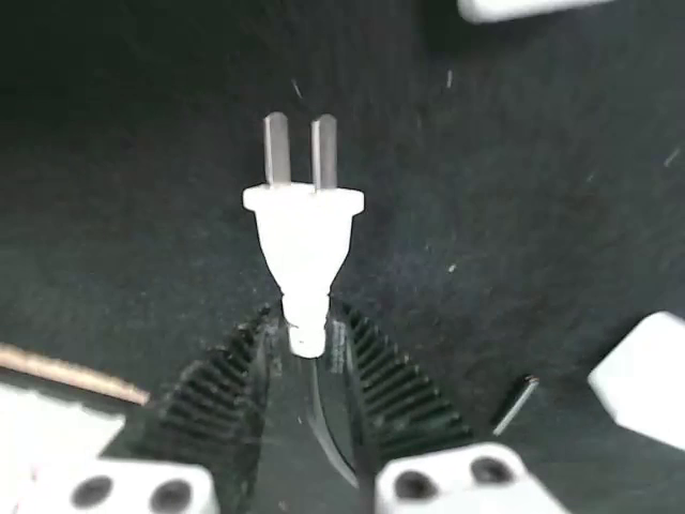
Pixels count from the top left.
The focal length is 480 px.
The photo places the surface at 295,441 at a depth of 18 cm.
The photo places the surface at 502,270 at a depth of 15 cm.
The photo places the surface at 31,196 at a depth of 14 cm.
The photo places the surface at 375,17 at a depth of 11 cm.
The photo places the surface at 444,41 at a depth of 12 cm.
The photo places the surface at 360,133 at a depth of 13 cm.
